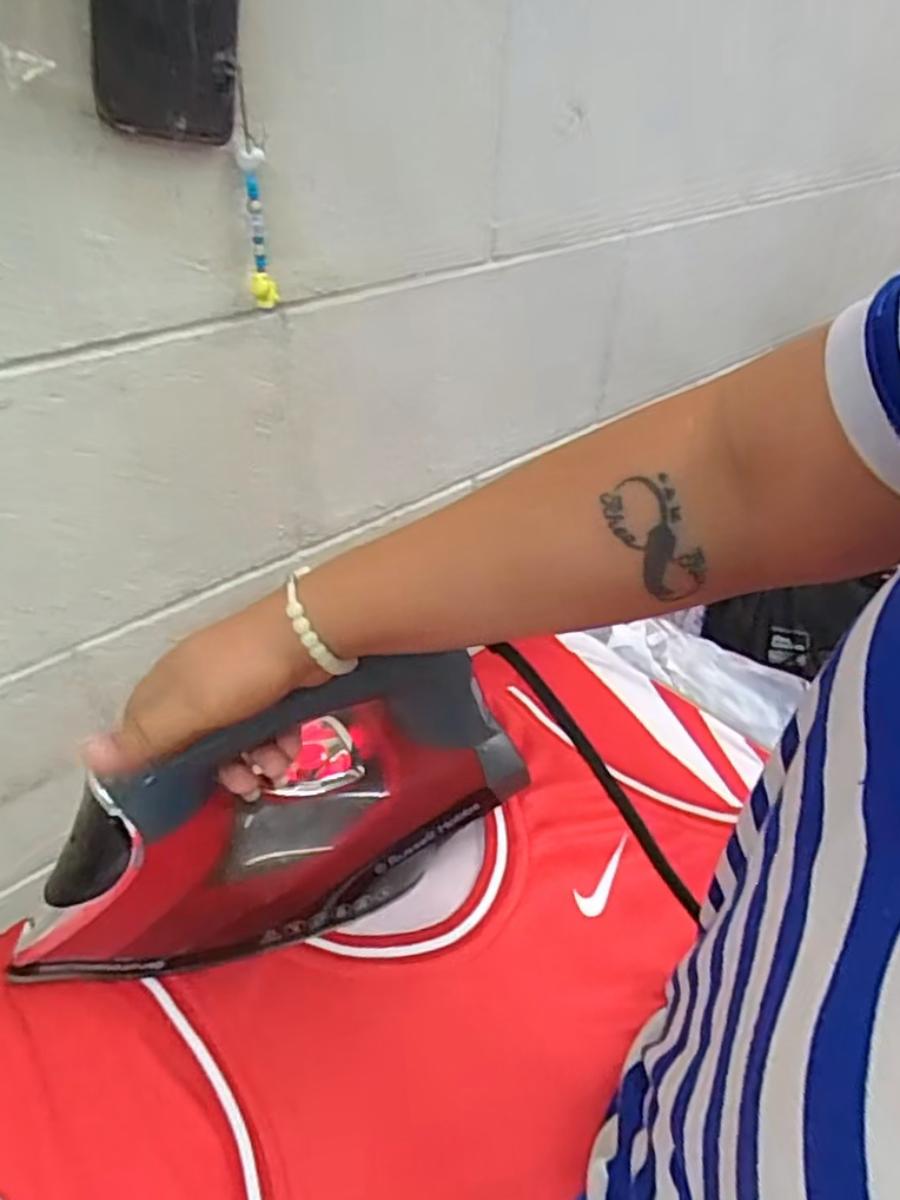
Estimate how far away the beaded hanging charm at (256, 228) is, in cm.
51.2
